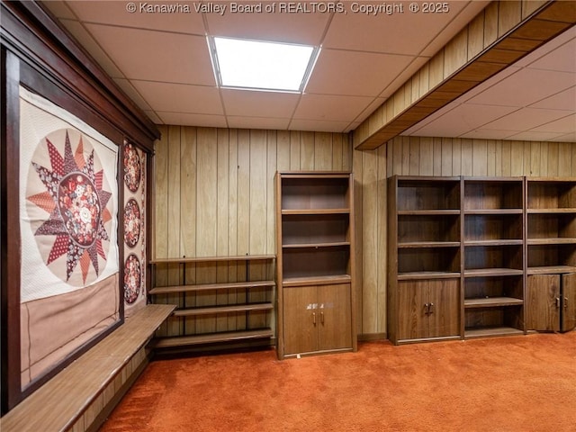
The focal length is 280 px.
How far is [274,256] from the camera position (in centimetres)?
310

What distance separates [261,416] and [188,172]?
2404mm

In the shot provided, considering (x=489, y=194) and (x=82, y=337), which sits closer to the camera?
(x=82, y=337)

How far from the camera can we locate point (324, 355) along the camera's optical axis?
2.94 meters

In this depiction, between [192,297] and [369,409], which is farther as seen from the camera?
[192,297]

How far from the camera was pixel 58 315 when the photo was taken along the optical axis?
58.6 inches

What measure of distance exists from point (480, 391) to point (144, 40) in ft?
11.6

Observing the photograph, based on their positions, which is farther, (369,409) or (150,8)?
(369,409)

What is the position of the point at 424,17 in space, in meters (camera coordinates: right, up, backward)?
(0.69, 1.00, -1.40)

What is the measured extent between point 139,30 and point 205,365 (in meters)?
2.81

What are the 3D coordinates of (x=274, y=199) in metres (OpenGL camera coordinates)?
(-0.16, 0.19, -3.21)

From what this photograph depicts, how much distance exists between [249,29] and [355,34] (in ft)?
1.92

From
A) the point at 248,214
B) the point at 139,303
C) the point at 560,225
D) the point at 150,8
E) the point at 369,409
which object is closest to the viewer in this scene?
the point at 150,8

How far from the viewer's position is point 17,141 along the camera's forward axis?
121 cm

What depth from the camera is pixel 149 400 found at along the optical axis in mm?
2205

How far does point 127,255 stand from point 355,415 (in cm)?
224

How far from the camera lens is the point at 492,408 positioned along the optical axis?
6.86 feet

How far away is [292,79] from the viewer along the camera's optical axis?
2.08 metres

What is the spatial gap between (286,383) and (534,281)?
330cm

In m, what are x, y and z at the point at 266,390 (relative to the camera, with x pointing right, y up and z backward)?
(-0.18, -1.47, -2.34)

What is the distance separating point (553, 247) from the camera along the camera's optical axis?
380 centimetres

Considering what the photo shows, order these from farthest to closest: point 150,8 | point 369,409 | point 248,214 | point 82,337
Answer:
point 248,214 → point 369,409 → point 82,337 → point 150,8

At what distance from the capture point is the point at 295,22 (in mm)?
1445
